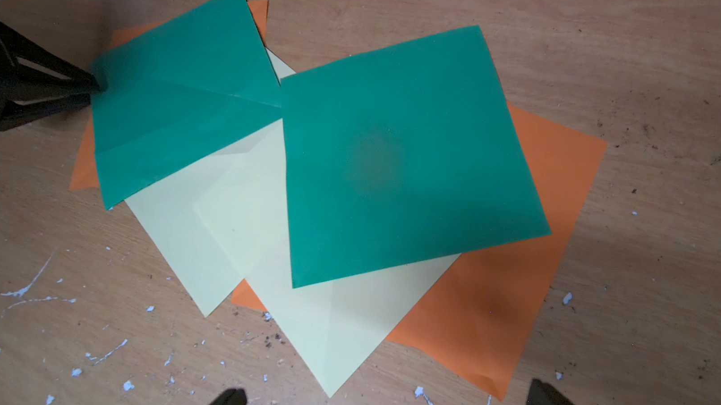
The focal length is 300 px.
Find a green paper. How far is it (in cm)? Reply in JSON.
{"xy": [408, 179], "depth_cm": 23.7}
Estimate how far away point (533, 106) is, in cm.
23.9
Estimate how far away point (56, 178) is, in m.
0.295
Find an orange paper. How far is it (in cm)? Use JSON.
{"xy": [83, 179], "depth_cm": 28.9}
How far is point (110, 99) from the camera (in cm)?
31.5
